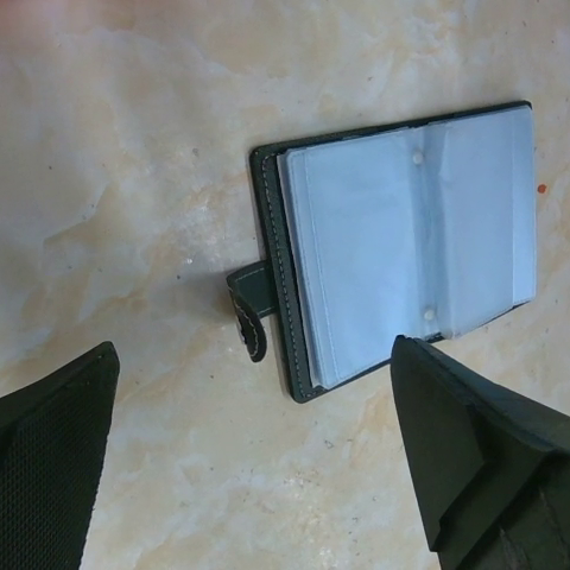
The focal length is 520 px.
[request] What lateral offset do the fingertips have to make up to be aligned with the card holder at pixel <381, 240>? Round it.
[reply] 5 cm to the right
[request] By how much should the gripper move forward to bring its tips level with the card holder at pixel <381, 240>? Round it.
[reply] about 7 cm
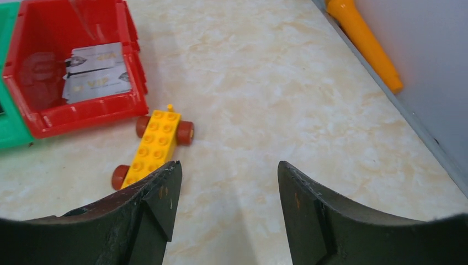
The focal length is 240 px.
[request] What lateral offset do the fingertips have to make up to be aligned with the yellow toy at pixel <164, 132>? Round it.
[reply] 7 cm to the left
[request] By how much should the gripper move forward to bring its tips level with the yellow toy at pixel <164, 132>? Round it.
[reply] about 8 cm
